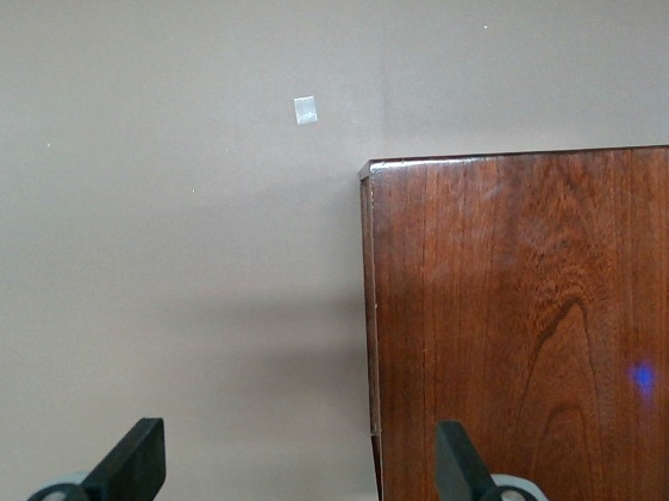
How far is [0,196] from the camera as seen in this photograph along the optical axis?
0.559 m

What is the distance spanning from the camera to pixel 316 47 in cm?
53.6

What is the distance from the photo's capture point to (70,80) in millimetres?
541

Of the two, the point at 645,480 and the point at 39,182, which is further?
the point at 39,182

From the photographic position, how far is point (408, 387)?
369mm

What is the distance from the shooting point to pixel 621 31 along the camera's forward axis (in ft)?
1.746

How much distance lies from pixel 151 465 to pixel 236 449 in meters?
0.503

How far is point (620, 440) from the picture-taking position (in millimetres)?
375

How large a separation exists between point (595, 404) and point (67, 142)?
618mm

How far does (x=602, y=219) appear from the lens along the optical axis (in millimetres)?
353

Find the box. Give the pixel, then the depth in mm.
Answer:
(539,324), 362 mm

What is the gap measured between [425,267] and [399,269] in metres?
0.020

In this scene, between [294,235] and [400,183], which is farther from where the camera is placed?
[294,235]

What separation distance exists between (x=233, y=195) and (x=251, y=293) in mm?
122

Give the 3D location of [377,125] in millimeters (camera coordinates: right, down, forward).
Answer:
(51, -148, 548)

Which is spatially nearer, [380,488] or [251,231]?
[380,488]

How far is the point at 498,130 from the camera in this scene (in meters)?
0.548

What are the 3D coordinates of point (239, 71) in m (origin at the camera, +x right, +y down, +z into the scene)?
(-0.111, -0.209, 0.540)
